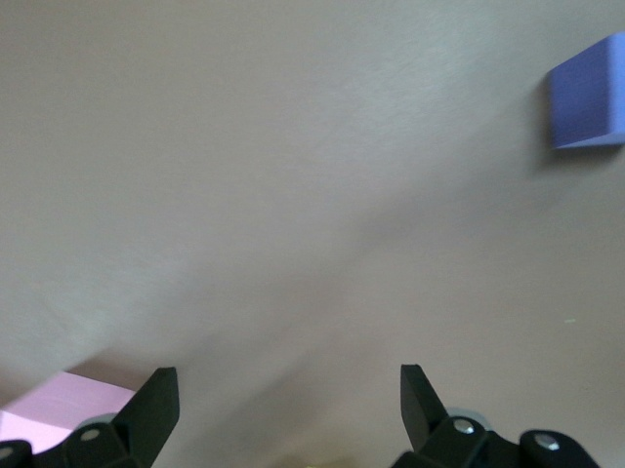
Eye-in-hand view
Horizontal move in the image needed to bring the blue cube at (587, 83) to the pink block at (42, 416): left.
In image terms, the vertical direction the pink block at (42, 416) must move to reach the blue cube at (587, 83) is up.
